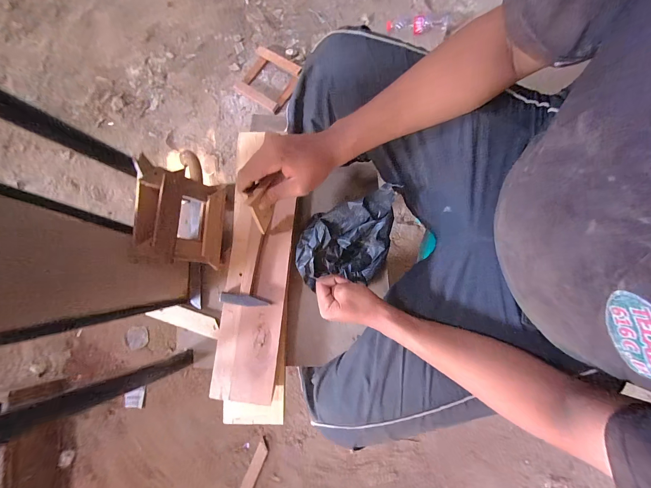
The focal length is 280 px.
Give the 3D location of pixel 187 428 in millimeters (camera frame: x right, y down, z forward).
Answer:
(-446, 597, 900)

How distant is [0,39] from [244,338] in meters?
1.957

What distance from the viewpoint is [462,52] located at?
0.328 meters

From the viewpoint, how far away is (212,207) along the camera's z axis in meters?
0.546

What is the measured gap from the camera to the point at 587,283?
26.4cm

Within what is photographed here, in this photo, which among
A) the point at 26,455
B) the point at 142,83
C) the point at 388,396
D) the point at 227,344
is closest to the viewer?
the point at 388,396

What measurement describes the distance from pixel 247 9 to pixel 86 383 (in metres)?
1.598

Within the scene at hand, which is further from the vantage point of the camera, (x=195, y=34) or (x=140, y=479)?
(x=195, y=34)

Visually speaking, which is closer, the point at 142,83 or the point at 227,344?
the point at 227,344

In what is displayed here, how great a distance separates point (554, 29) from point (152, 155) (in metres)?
1.300

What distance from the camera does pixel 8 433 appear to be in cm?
81.9

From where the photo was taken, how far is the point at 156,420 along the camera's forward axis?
0.913 metres

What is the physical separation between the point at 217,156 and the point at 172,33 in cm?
67.3

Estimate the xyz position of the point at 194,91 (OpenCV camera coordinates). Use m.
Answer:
(-0.554, -0.647, 1.179)

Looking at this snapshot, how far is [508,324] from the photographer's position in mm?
388

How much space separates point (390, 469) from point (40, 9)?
2486mm

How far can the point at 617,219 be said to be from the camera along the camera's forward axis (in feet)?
0.734

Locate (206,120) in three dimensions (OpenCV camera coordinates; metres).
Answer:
(-0.488, -0.506, 1.142)

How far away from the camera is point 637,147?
0.199 m

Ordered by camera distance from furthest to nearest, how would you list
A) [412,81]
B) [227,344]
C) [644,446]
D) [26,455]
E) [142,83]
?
1. [142,83]
2. [26,455]
3. [227,344]
4. [412,81]
5. [644,446]

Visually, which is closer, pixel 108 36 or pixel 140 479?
pixel 140 479

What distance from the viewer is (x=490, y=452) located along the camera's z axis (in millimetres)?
841

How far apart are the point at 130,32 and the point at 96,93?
32.5cm
